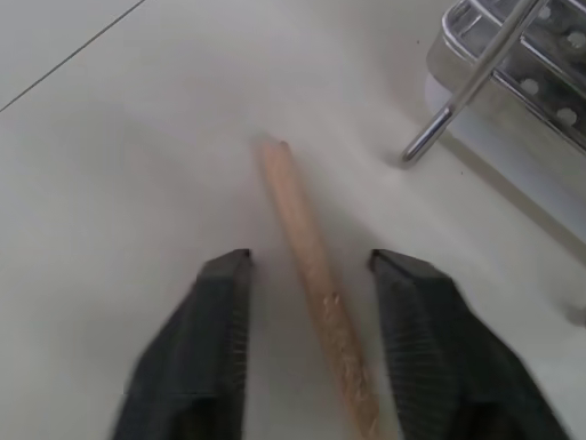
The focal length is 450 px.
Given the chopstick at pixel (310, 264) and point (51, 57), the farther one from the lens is point (51, 57).
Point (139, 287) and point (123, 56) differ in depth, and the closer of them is point (139, 287).
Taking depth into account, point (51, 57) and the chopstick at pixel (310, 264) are 95 millimeters apart.
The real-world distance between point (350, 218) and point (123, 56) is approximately 78 millimeters.
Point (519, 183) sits 107 millimeters from the camera.
